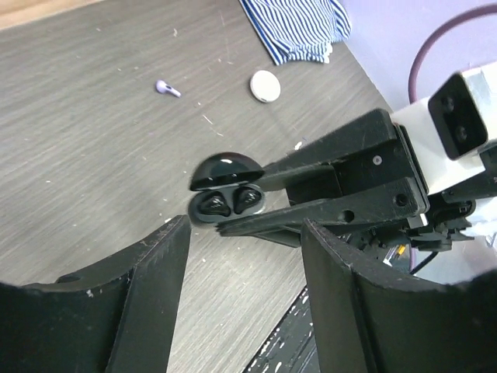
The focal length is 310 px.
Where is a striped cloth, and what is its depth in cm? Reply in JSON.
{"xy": [299, 28], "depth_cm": 53.7}
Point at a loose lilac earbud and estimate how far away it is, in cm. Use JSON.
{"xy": [168, 87], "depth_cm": 39.5}
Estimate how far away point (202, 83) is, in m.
0.432
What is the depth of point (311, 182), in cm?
23.2
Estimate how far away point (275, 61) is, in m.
0.505
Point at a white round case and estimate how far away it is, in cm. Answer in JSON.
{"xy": [265, 86], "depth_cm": 46.9}
